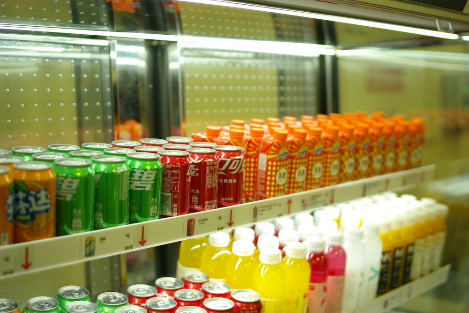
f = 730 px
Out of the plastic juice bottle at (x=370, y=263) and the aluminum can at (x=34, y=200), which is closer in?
The aluminum can
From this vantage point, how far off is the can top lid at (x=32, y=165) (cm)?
113 centimetres
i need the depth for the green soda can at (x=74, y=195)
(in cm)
117 centimetres
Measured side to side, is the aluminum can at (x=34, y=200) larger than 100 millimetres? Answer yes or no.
No
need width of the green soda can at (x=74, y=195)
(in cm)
6 centimetres
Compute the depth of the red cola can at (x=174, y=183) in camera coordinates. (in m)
1.30 metres
